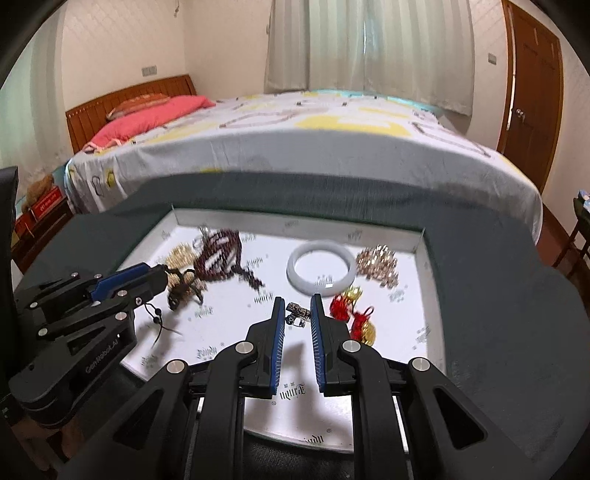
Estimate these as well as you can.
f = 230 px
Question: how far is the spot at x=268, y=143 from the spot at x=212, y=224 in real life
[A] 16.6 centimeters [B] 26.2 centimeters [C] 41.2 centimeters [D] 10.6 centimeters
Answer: [B] 26.2 centimeters

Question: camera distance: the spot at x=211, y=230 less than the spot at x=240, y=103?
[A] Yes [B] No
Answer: [A] Yes

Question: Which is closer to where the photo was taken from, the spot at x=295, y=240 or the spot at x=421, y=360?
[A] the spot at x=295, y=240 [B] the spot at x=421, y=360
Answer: [B] the spot at x=421, y=360

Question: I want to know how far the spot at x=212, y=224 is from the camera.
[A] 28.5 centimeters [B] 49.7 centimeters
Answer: [A] 28.5 centimeters

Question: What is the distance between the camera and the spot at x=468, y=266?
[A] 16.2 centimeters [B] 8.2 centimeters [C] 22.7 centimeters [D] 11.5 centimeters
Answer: [C] 22.7 centimeters

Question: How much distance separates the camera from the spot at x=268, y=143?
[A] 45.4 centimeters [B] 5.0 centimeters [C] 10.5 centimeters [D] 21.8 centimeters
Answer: [A] 45.4 centimeters

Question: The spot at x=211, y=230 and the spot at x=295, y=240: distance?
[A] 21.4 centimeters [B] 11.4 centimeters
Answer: [B] 11.4 centimeters

